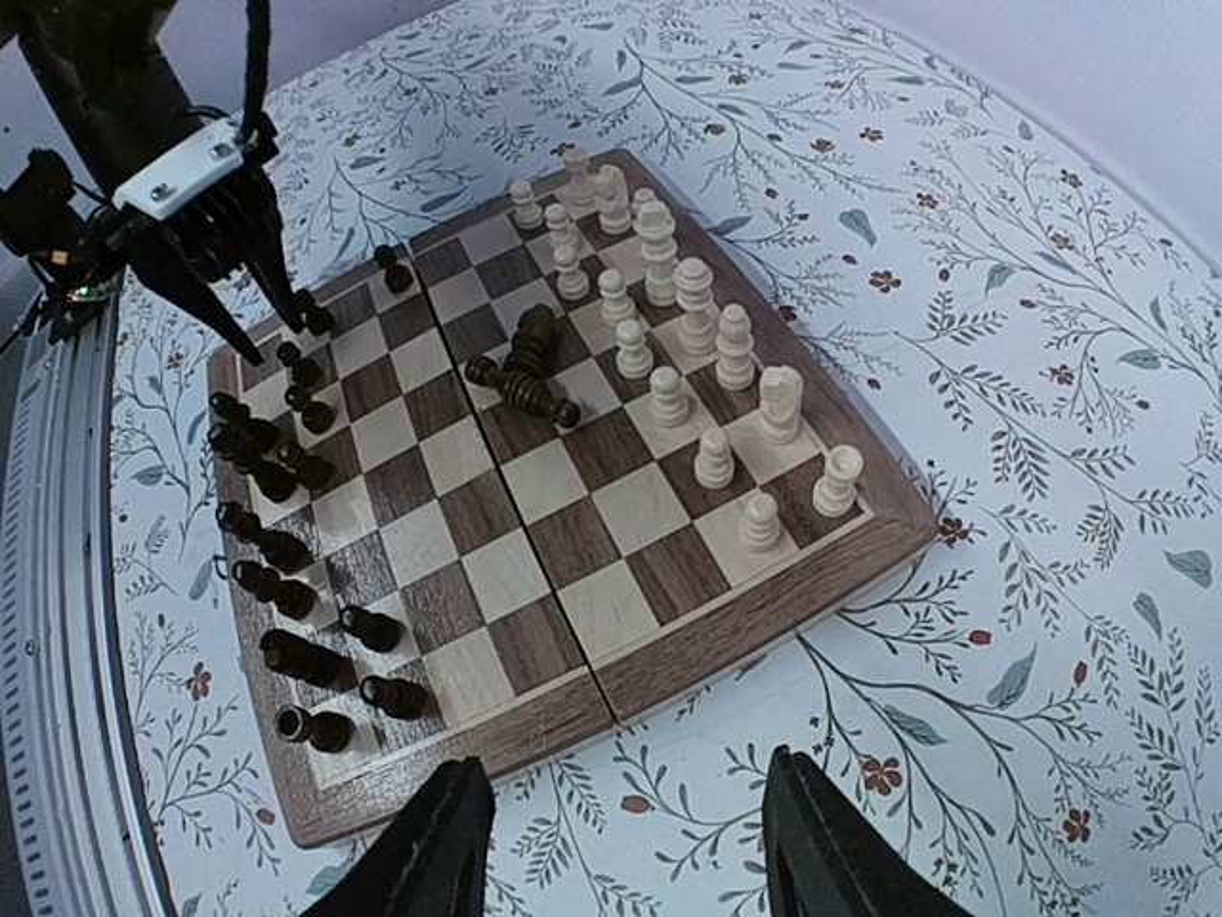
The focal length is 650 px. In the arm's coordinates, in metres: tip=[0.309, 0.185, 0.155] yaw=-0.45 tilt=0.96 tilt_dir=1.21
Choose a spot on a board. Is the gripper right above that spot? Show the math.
Board: at (566, 581)
Going straight down, the gripper lands at: (677, 785)
Error right in the picture ≈ -0.037 m
Error up in the picture ≈ 0.077 m
Picture right, in the arm's axes = (cos(yaw), sin(yaw)) = (cos(-0.45), sin(-0.45)) = (0.900, -0.435)
Picture up, in the arm's axes = (-sin(yaw), cos(yaw)) = (0.435, 0.900)
Move = error right × picture right + error up × picture up = -0.037 × (0.900, -0.435) + 0.077 × (0.435, 0.900) = (0.000, 0.085) m
Target = tip + move = (0.309, 0.185) + (0.000, 0.085) = (0.309, 0.270) m
Distance to move = √(0.000² + 0.085²) = 0.085 m
Lined up (within 0.02 m)? 0.085 ≥ 0.02, so no
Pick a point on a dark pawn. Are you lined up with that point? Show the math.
Dark pawn: at (379, 631)
Going straight down, the gripper lands at: (677, 785)
Error right in the picture ≈ -0.108 m
Error up in the picture ≈ 0.056 m
Picture right, in the arm's axes = (cos(yaw), sin(yaw)) = (cos(-0.45), sin(-0.45)) = (0.900, -0.435)
Picture up, in the arm's axes = (-sin(yaw), cos(yaw)) = (0.435, 0.900)
Move = error right × picture right + error up × picture up = -0.108 × (0.900, -0.435) + 0.056 × (0.435, 0.900) = (-0.073, 0.097) m
Target = tip + move = (0.309, 0.185) + (-0.073, 0.097) = (0.236, 0.282) m
Distance to move = √((-0.073)² + 0.097²) = 0.121 m
Lined up (within 0.02 m)? 0.121 ≥ 0.02, so no
